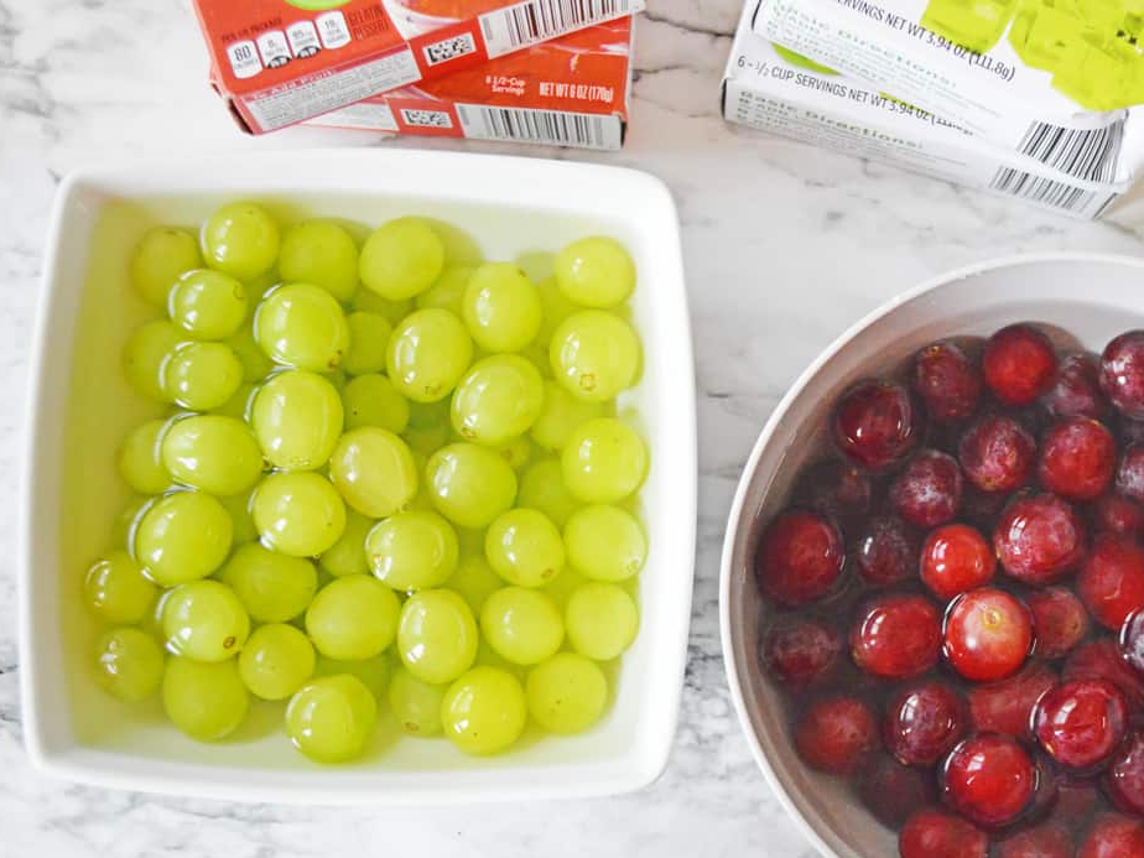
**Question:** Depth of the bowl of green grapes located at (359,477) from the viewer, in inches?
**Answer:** Approximately 17.9 inches.

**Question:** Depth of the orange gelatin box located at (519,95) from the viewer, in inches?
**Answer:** Approximately 18.6 inches.

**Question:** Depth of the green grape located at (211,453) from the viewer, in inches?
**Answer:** Approximately 17.6 inches.

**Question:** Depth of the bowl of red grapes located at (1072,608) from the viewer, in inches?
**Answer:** Approximately 17.9 inches.

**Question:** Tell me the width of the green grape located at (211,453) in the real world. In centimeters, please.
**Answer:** Approximately 1.9 centimeters.

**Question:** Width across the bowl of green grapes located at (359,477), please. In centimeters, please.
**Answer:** Approximately 16.8 centimeters.

